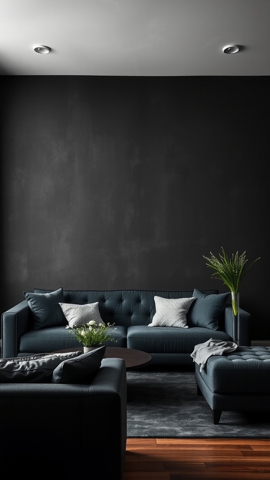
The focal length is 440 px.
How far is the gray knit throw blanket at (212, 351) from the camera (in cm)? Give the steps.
Endpoints: (196, 364), (231, 341)
True span ~ 34.3 cm
Apparent span = sqrt((231 - 196)**2 + (364 - 341)**2) = 42 px
Depth = focal length * true span / apparent span = 440 * 34.3 / 42 = 359.3 cm
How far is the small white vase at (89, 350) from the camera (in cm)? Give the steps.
Endpoints: (83, 347), (98, 347)
True span ~ 12.8 cm
Apparent span = 98 - 83 = 15 px
Depth = focal length * true span / apparent span = 440 * 12.8 / 15 = 375.5 cm
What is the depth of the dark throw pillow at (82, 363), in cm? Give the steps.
Endpoints: (52, 383), (105, 346)
True span ~ 32.0 cm
Apparent span = sqrt((105 - 52)**2 + (383 - 346)**2) = 65 px
Depth = focal length * true span / apparent span = 440 * 32.0 / 65 = 216.6 cm
